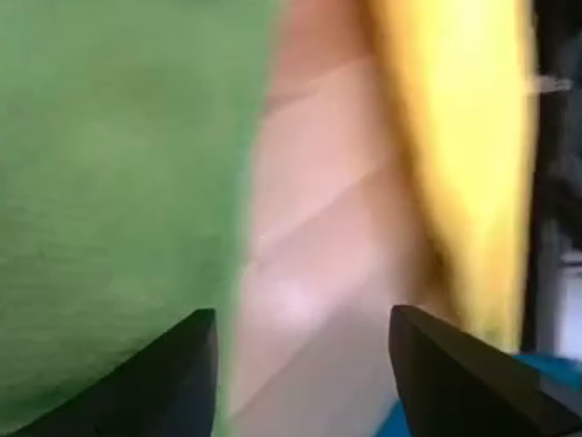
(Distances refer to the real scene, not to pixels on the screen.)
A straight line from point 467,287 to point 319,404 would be 0.113 metres long.
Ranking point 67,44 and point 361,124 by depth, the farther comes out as point 361,124.
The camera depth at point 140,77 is 0.119 metres.
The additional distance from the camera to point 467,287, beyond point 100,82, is 0.169 metres.
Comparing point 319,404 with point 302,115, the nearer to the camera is point 302,115.
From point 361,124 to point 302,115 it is 0.039 metres.
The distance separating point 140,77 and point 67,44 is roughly 0.019 metres.
